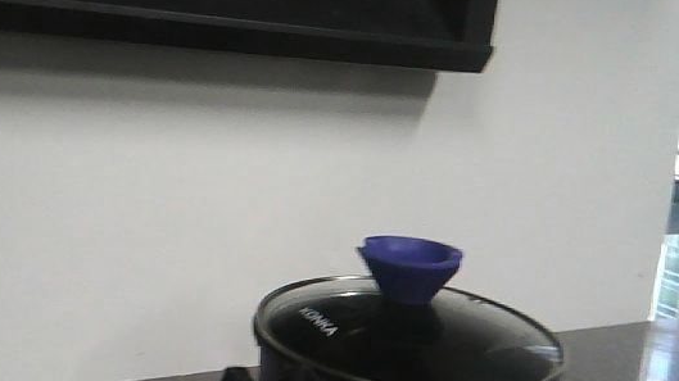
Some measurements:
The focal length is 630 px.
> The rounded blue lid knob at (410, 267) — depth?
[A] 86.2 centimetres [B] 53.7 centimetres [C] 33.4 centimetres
C
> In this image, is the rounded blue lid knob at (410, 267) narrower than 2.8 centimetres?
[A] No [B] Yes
A
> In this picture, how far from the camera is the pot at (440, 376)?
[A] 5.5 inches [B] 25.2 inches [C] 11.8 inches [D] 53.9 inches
C
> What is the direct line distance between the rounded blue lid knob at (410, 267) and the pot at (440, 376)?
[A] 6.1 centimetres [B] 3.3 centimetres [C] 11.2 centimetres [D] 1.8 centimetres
A
